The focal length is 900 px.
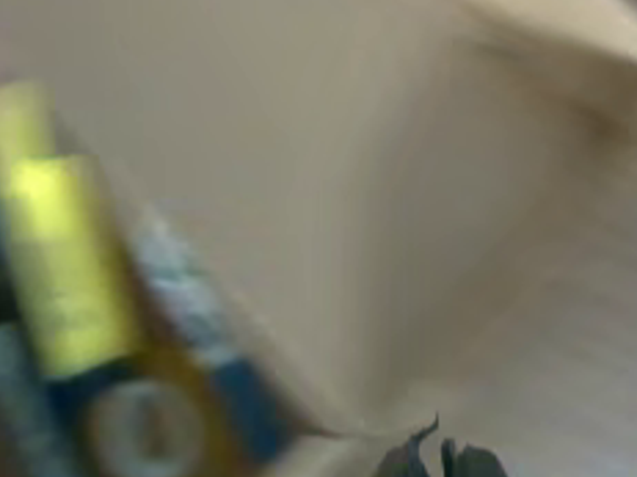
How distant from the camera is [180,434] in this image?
0.336m

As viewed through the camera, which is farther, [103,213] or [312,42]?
[103,213]

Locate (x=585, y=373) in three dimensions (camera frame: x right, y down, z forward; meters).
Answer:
(0.093, 0.047, 0.304)

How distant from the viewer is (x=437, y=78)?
0.902ft

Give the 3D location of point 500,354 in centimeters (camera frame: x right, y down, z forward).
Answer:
(6.4, 4.0, 31.2)

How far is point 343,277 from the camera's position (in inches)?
9.47

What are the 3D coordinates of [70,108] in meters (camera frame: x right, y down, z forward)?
(-0.063, -0.034, 0.241)

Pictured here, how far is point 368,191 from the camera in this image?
0.828 feet

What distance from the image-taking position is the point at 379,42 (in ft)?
0.899

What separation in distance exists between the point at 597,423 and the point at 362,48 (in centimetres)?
15.1

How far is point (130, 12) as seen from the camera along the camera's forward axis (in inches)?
10.12

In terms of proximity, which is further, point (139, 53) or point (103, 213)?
point (103, 213)

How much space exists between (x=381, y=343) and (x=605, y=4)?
121 mm

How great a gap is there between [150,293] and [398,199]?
0.386ft

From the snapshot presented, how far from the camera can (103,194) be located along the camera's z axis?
1.099 ft

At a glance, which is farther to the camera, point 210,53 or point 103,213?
point 103,213

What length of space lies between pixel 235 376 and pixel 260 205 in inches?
4.12

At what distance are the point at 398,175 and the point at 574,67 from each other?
82 mm

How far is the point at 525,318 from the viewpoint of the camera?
0.308 metres

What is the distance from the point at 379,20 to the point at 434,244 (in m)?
0.076

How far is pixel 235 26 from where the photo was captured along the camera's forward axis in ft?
0.864
